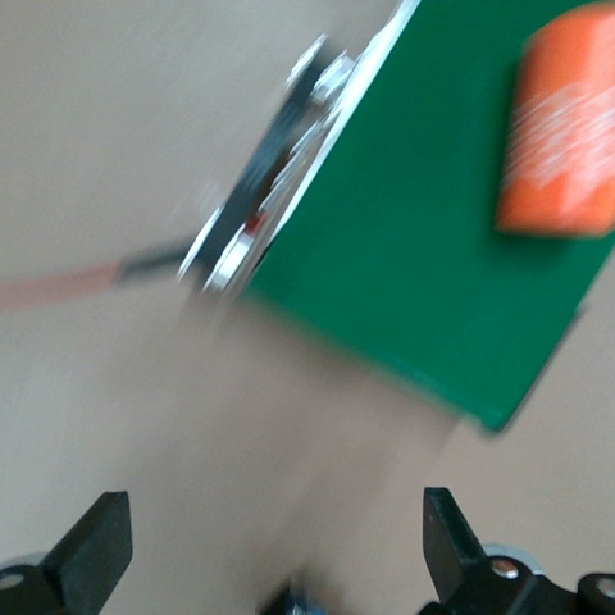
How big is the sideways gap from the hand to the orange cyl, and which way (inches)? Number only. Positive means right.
+4.9
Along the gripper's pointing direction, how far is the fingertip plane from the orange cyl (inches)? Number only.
2.0
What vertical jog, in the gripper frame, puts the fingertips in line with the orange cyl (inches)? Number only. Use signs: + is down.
-6.3
